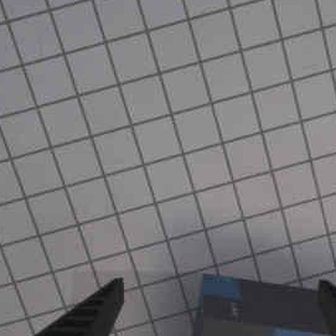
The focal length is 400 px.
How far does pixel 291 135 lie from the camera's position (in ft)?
1.001

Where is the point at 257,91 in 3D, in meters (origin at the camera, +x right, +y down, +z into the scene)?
(0.068, -0.059, 0.302)

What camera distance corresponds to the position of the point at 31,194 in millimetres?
331

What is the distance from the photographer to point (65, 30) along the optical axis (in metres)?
0.308

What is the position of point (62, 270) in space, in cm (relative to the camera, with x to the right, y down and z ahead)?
(-8.4, 8.3, 34.0)

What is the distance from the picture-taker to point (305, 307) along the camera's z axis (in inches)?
11.49

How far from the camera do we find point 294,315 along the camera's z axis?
27.7 centimetres

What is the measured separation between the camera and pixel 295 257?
32.1cm

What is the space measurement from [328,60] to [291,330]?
197mm

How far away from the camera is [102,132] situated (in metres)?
0.318

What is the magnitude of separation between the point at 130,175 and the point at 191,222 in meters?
0.061

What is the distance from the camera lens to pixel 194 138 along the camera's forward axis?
12.30 inches

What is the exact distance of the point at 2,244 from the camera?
340mm

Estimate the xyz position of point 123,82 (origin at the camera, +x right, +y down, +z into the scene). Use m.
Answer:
(-0.033, -0.065, 0.310)
